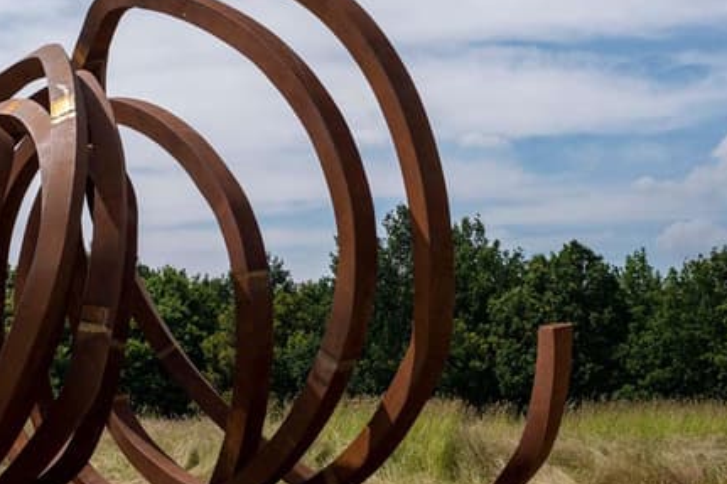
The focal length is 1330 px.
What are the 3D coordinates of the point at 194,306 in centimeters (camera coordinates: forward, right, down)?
(4079, -517, 196)

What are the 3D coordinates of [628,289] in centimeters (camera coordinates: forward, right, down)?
(4378, 870, 155)

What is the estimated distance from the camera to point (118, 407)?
11.5 meters

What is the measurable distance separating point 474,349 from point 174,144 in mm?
28532

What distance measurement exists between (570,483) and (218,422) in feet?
15.0

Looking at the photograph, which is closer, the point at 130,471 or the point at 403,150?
the point at 403,150

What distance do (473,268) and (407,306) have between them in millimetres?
3180

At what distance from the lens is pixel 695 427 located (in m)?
16.1

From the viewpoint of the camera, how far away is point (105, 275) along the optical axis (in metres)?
8.89

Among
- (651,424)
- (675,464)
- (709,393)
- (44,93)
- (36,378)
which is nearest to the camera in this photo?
(36,378)

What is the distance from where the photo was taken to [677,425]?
1620 centimetres

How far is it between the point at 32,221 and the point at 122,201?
2675 millimetres

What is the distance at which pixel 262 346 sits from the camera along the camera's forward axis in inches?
374

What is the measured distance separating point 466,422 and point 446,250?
7.22 meters

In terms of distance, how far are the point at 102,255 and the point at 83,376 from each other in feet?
2.69

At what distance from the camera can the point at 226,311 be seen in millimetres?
39010

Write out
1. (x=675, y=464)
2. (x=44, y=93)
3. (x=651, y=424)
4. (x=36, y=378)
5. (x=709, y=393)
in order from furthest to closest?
1. (x=709, y=393)
2. (x=651, y=424)
3. (x=675, y=464)
4. (x=44, y=93)
5. (x=36, y=378)

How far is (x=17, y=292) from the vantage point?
11521 mm

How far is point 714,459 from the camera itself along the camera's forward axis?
1348 centimetres

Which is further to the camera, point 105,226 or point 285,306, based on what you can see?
point 285,306

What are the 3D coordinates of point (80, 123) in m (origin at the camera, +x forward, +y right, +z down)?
(8.88, -1.90, -0.79)

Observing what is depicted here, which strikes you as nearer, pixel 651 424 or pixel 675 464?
pixel 675 464

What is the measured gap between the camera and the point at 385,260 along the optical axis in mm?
40459
